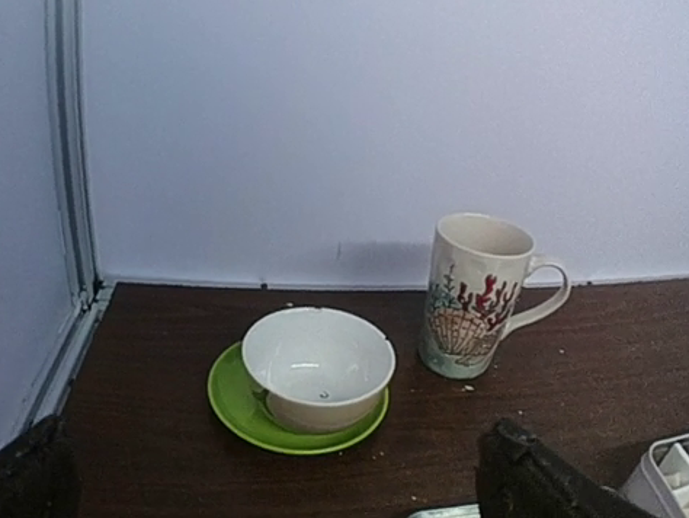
Exercise: find the lateral displacement from the fingertips to the white bowl near 323,364. In centimeters, please. Right by 4.0 cm
gap between jaw tips and the lime-green saucer near 242,412 in centimeters? 29.6 cm
Is the tall cream mug near 484,256 less than 19 cm from the gripper's fingertips? No
Looking at this photo, what's the depth of the white bowl near 323,364 in centimeters? 40.0 cm
